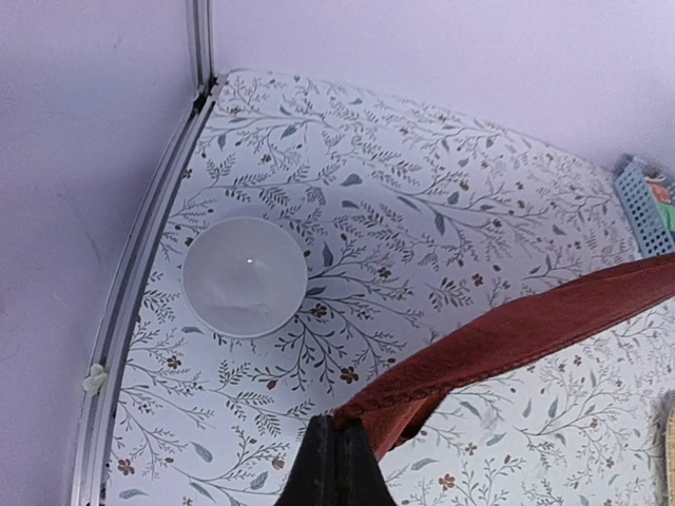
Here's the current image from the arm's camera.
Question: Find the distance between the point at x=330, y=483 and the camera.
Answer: Its depth is about 65 millimetres.

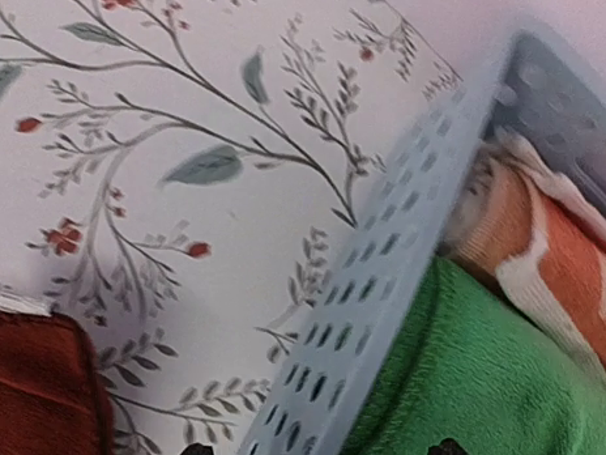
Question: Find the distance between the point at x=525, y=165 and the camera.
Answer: Its depth is about 165 millimetres.

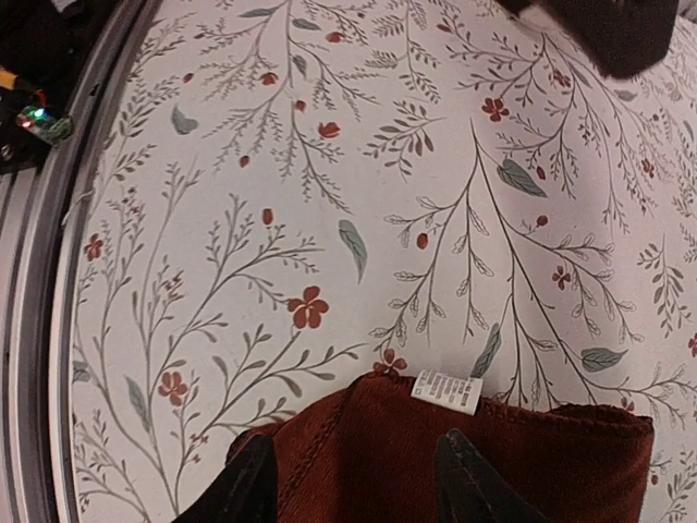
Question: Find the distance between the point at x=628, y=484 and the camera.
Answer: Its depth is about 96 millimetres.

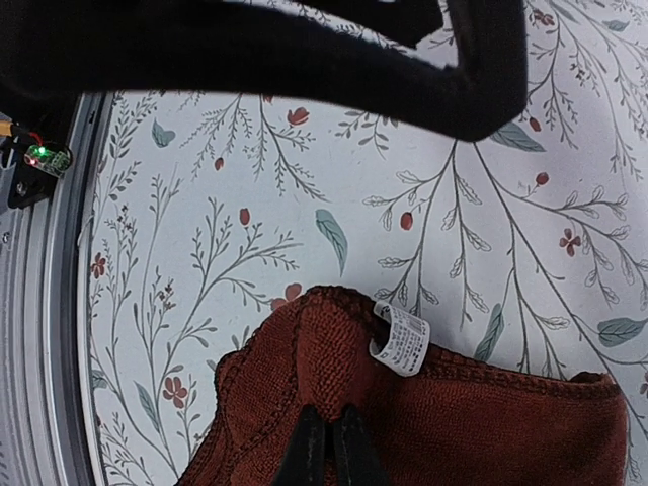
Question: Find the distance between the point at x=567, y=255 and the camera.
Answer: Its depth is about 131 millimetres.

